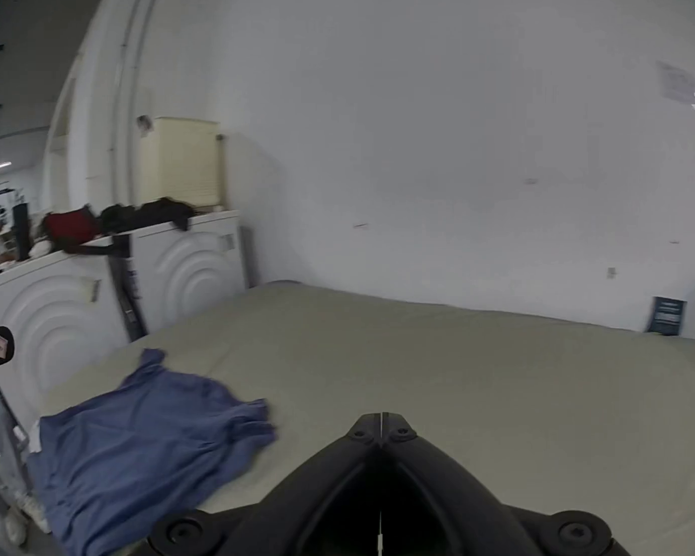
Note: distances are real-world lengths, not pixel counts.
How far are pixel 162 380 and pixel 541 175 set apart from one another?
1239 millimetres

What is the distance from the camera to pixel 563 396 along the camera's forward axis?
0.426 m

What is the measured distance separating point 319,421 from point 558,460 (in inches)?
16.03

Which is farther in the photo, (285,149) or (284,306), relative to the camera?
(285,149)

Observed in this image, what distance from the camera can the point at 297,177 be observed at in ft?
4.021

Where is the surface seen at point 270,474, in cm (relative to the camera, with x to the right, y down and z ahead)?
(-12.1, 28.3, 34.5)

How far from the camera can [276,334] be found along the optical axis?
787 mm

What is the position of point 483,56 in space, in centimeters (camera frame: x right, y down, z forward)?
(44.9, -80.3, 73.9)

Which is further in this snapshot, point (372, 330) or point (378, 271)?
point (378, 271)

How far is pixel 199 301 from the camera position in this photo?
111.4 cm

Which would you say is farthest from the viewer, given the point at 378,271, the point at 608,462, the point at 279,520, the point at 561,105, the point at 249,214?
the point at 249,214

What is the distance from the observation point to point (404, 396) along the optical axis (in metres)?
0.506

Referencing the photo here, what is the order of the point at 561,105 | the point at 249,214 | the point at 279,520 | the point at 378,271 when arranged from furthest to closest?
the point at 249,214, the point at 378,271, the point at 561,105, the point at 279,520

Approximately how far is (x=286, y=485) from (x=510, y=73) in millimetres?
1159

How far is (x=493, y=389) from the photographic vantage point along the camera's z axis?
0.491 metres

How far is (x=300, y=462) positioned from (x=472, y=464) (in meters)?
0.259

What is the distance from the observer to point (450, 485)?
0.188 feet

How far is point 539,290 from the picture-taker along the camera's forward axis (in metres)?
0.854

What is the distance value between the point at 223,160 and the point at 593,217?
1.732 meters

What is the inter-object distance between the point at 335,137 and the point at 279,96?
1.310 feet

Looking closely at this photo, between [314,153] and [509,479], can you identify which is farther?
[314,153]

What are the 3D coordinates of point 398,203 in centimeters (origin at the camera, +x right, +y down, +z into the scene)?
(18.7, -28.2, 103.9)

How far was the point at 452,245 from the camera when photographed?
0.978m
